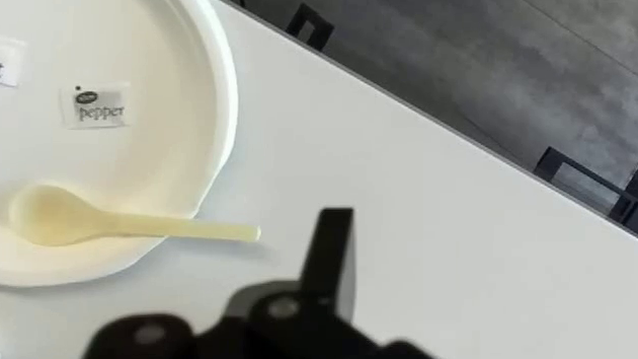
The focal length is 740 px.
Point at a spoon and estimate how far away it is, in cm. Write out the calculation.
Pixel: (94, 224)
Edges: (8, 211), (257, 239)
Apparent size = sqrt((257 - 8)^2 + (239 - 211)^2) = 251 px
Actual size: about 15.2 cm
Distance from the camera = focal length * actual size / apparent size = 740 * 15.2 / 251 = 44.8 cm
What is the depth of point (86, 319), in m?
0.48
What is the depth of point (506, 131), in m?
1.45
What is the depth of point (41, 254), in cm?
45.9
